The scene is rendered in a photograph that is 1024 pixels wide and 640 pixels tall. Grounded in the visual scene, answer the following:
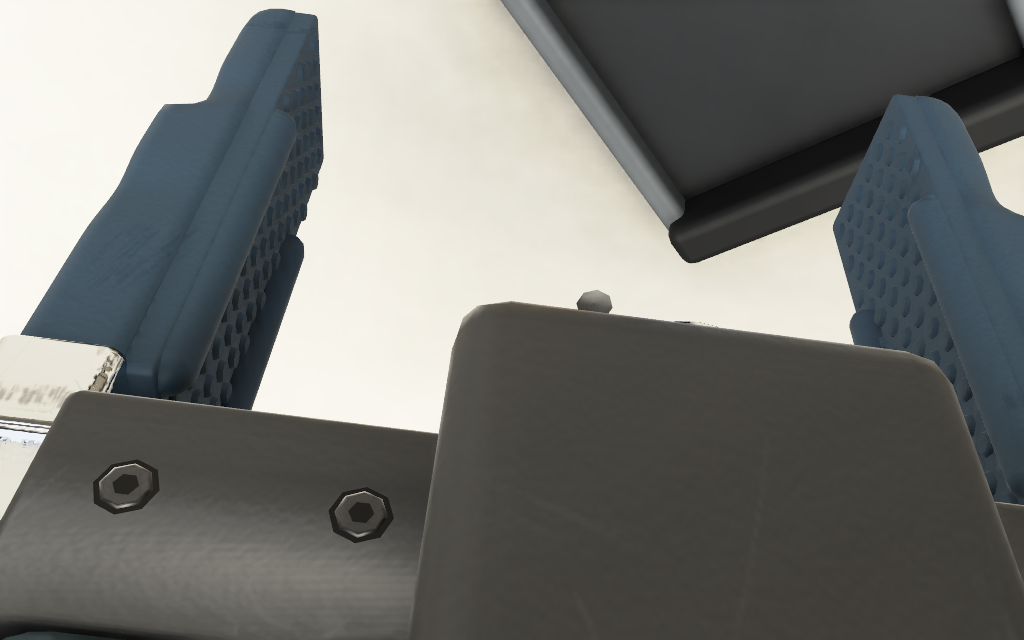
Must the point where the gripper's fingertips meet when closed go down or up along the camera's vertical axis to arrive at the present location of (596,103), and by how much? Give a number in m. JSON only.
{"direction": "up", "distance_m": 0.028}

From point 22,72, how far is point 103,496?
11.41 inches

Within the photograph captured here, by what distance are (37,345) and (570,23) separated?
196mm

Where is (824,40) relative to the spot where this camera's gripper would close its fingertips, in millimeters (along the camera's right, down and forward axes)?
(70, -42, 91)

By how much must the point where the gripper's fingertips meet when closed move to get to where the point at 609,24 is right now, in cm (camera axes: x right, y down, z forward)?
(1.3, -4.9, 9.8)

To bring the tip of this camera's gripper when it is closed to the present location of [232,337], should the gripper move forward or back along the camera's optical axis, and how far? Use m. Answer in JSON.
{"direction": "back", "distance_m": 0.040}

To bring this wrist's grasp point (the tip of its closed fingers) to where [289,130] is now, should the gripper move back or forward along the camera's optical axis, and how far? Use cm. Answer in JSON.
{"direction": "back", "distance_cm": 3.1}

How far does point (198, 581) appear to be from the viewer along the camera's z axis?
0.065m

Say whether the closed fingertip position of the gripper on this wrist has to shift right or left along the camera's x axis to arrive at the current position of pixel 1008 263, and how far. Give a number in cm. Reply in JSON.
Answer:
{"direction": "right", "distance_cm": 4.9}

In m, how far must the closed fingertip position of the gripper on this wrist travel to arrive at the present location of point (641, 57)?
0.114

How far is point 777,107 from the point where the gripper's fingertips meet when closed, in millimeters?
127

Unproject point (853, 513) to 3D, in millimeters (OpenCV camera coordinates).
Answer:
(18, 10, 48)

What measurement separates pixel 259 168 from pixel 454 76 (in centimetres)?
17.6

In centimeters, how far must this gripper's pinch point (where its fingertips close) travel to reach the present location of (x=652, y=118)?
12.3

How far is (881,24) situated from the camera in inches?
9.44

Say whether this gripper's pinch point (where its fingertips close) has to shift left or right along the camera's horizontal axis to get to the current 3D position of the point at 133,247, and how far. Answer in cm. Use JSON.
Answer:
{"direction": "left", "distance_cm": 5.5}

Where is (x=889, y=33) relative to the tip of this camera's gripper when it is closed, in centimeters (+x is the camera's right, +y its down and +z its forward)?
(8.5, -4.3, 8.7)

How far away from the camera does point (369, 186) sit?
12.51 inches

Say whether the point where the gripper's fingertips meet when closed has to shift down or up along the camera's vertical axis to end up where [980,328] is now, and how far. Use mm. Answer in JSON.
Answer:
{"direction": "down", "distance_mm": 33}

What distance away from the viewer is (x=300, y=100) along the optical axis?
13.5cm
